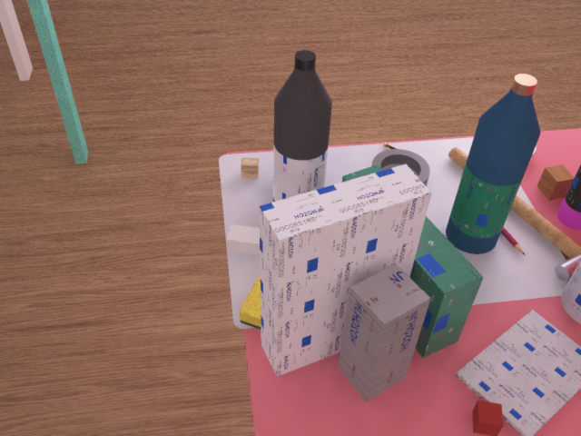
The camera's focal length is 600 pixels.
- Could you work out the distance between the box seen at <381, 331> and the block seen at <555, 182>? Report lengths in inches. Format: JSON
- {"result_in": 22.5}
- Could you work out the distance between the surface at <578, 124> and the surface at <265, 172>? Report lengths in inches. Format: JSON
- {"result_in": 79.6}
- Could you work out the distance between the surface at <295, 176> and the surface at <390, 114>? Report lengths in inches. Format: JSON
- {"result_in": 70.9}
- Could you work out the distance between the surface at <180, 79> and the surface at <16, 287>? Report lengths in inches. Format: JSON
- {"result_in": 51.0}
- please estimate depth for the block seen at <555, 182>
Report lengths in inches. Format: JSON
- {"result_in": 42.5}
